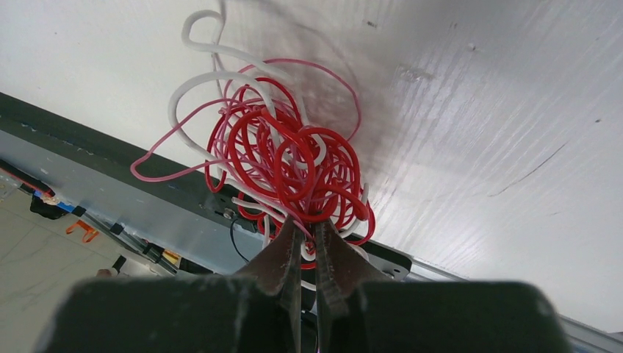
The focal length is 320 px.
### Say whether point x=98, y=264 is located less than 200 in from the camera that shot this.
Yes

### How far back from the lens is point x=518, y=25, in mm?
98 mm

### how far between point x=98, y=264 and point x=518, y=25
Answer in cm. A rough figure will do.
305 cm

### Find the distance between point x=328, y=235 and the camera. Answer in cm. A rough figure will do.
11 cm

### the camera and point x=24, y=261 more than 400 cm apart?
No

